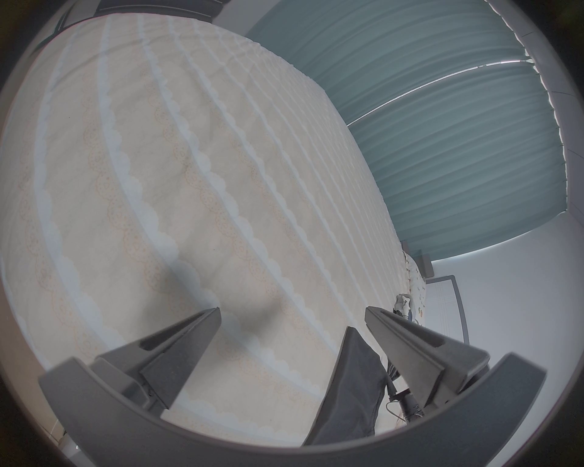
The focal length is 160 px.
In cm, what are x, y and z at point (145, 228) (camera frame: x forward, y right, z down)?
(9.5, -11.3, -0.4)

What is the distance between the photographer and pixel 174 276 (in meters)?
0.104

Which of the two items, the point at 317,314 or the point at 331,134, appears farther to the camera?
the point at 331,134

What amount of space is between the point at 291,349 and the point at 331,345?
0.092 meters

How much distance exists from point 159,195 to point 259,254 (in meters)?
0.114

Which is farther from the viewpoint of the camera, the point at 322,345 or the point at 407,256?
the point at 407,256

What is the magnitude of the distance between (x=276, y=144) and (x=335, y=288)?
10.62 inches

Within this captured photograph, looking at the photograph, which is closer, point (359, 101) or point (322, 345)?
point (322, 345)

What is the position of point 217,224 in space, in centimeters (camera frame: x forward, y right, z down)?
(14.3, -7.1, -0.9)

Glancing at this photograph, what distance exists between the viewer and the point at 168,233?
108mm

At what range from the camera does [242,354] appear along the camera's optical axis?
0.400ft

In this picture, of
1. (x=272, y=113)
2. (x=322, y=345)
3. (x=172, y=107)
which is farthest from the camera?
(x=272, y=113)

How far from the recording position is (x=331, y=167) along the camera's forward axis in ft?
1.368

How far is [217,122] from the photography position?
169mm

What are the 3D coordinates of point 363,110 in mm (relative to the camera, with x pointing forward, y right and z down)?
(1080, 627, -1072)

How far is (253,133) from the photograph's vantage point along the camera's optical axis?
0.700 ft

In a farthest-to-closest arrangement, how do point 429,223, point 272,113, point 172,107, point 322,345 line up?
point 429,223 → point 272,113 → point 322,345 → point 172,107

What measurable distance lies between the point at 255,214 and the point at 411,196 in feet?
5.418

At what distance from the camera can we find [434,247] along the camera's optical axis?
1.387m

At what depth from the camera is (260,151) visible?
0.215 meters

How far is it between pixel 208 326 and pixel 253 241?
10.2cm

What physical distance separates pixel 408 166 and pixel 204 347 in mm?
1684

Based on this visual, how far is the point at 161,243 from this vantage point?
10.3 centimetres
